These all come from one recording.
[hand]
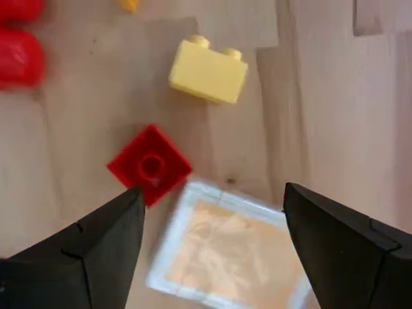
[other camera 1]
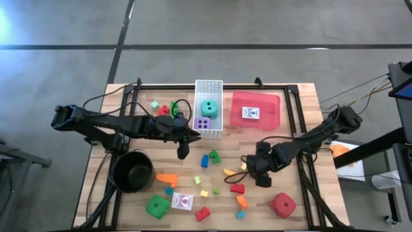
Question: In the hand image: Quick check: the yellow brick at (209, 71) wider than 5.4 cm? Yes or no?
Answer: no

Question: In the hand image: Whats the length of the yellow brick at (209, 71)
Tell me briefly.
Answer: I'd say 3.3 cm.

